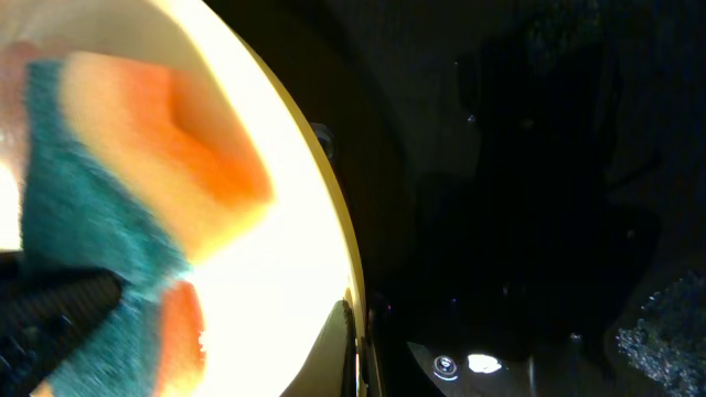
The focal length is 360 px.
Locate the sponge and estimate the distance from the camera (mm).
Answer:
(131,199), 108 mm

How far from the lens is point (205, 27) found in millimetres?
93

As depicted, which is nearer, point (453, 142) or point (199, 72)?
point (453, 142)

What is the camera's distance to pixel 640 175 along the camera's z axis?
0.217 ft

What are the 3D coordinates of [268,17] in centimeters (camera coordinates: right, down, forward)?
(-2.0, -4.4, 8.7)

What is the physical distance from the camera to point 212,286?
0.120m

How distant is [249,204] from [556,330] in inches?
3.31

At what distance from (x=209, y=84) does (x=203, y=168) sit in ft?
0.080

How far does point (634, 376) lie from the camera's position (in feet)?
0.250

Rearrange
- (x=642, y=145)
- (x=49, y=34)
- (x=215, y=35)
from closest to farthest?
(x=642, y=145)
(x=215, y=35)
(x=49, y=34)

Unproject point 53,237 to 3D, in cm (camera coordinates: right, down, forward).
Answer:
(-9.0, 1.2, 10.8)

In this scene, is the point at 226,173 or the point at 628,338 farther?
the point at 226,173

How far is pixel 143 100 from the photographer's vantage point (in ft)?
0.358

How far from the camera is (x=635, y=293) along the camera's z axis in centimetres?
7.2

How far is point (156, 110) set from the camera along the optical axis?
109 mm

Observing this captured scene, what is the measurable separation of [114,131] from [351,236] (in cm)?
8.2

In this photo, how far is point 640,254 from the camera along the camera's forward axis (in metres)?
0.070

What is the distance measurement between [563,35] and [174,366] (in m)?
0.154
